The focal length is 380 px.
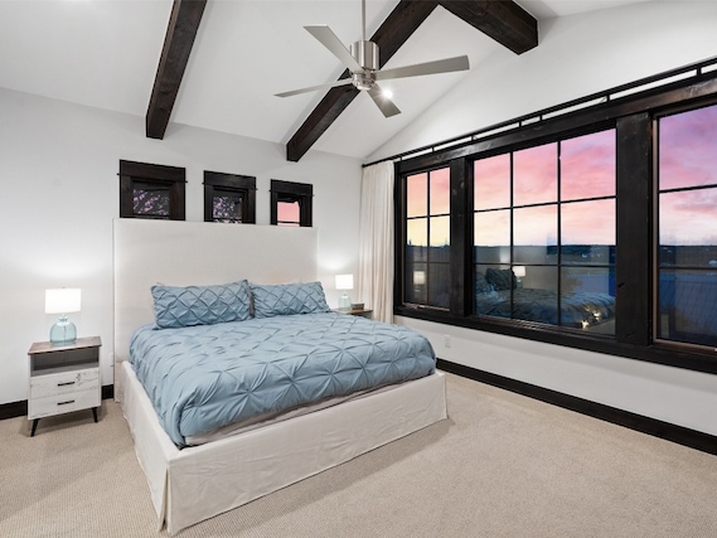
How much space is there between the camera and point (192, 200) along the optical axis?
4.04m

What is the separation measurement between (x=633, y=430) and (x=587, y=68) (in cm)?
275

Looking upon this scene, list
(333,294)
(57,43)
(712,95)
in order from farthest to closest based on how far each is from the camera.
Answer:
(333,294) > (57,43) > (712,95)

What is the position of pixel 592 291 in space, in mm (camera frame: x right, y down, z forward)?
(1940, 187, 3096)

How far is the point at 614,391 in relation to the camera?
9.24 feet

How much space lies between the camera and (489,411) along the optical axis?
3.07 meters

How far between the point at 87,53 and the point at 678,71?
13.8 feet

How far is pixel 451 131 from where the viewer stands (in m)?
4.06

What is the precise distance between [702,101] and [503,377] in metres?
2.58

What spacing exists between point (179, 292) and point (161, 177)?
48.3 inches

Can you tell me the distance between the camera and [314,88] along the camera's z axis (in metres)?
2.37

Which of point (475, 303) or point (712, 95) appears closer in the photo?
point (712, 95)

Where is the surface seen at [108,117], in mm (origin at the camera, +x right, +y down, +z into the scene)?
(-2267, -1378, 3561)

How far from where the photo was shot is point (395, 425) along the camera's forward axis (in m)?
2.59

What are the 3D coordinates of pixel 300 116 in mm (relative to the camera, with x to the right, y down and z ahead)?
(-620, -1649, 4155)

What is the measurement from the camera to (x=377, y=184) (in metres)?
4.94

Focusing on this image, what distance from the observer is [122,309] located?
356 cm

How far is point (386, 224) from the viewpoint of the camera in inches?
189

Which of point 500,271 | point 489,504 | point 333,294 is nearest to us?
point 489,504

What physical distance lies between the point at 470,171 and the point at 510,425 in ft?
8.10

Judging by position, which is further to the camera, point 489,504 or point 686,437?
point 686,437

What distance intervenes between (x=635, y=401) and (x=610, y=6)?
115 inches

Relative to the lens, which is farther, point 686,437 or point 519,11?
point 519,11
